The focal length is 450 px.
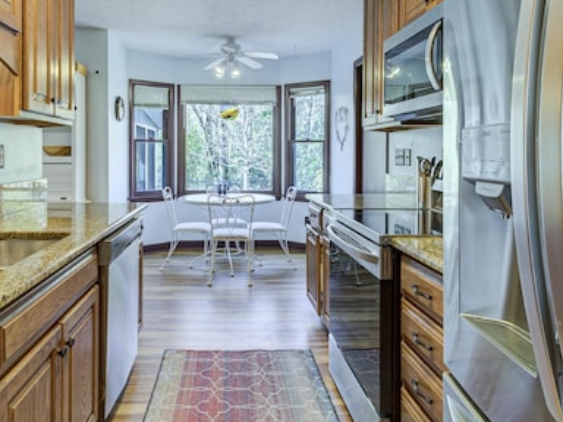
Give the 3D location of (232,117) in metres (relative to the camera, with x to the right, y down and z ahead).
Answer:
(-0.62, -1.17, 5.47)

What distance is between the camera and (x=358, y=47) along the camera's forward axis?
4703 millimetres

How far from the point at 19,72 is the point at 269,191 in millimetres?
4328

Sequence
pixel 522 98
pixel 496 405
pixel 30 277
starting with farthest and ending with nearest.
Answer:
pixel 30 277, pixel 496 405, pixel 522 98

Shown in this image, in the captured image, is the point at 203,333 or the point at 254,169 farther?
the point at 254,169

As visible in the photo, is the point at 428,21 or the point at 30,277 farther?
the point at 428,21

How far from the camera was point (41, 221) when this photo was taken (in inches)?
80.8

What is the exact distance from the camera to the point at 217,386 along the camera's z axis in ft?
8.01

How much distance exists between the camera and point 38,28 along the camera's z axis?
6.15 feet

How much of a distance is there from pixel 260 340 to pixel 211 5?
271 centimetres

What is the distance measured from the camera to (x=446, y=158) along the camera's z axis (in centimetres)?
107

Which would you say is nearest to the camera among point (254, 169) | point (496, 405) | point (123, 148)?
point (496, 405)

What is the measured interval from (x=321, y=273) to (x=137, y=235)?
124 cm

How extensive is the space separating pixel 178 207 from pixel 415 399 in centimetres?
451

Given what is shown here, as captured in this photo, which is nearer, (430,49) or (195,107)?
(430,49)

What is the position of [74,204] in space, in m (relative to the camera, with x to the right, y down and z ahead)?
(-1.32, -0.04, 2.71)

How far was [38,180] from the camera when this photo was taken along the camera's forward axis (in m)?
2.67

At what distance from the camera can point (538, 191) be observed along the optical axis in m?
0.64

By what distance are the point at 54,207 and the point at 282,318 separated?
1831mm

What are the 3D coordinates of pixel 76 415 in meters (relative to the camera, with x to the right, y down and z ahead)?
(-0.73, 0.72, 1.58)

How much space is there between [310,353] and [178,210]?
10.9 ft

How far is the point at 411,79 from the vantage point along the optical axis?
2.21 metres

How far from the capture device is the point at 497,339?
0.86m
